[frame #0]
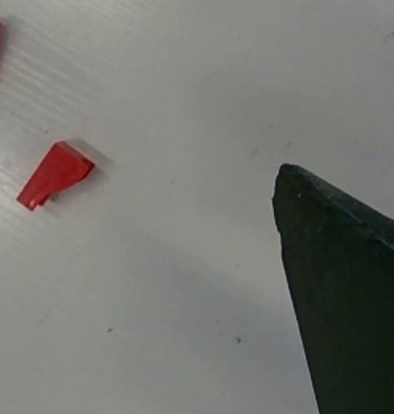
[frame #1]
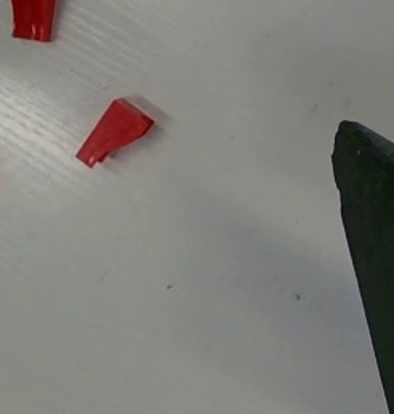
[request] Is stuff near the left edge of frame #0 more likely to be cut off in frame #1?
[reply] no
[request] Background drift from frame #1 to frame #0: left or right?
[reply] left
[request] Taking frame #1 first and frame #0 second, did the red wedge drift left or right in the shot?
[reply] left
